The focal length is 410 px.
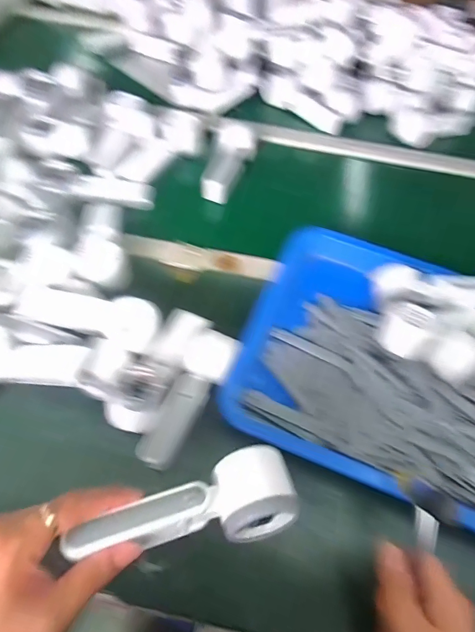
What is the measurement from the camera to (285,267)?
0.572 metres

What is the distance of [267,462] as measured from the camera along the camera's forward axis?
0.319m

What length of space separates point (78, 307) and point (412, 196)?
1.610 m

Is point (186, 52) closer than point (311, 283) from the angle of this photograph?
No

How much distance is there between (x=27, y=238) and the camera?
1.812ft

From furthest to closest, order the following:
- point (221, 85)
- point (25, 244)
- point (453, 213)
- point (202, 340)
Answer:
point (453, 213)
point (221, 85)
point (25, 244)
point (202, 340)

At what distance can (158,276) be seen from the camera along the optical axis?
1.962 feet

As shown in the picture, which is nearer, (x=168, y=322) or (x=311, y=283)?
(x=168, y=322)

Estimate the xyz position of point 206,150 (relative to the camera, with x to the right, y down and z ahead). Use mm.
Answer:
(-57, -304, 747)

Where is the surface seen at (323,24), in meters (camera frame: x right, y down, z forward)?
(0.173, -0.586, 0.818)

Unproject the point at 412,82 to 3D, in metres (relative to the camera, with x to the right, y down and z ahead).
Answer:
(0.365, -0.487, 0.849)

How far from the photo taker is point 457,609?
0.330 metres

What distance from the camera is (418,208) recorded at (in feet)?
5.584

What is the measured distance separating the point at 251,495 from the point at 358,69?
0.859 meters

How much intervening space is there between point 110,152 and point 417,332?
58.3 cm

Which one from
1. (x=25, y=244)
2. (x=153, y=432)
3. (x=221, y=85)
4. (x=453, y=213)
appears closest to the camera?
(x=153, y=432)

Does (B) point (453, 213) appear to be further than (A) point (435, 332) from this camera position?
Yes

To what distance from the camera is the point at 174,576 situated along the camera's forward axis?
40.7cm

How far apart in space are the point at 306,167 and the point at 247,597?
939mm

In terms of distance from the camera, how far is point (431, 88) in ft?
2.825

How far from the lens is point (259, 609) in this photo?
413mm

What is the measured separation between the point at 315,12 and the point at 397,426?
2.669ft

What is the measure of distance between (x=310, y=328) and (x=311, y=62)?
612 mm
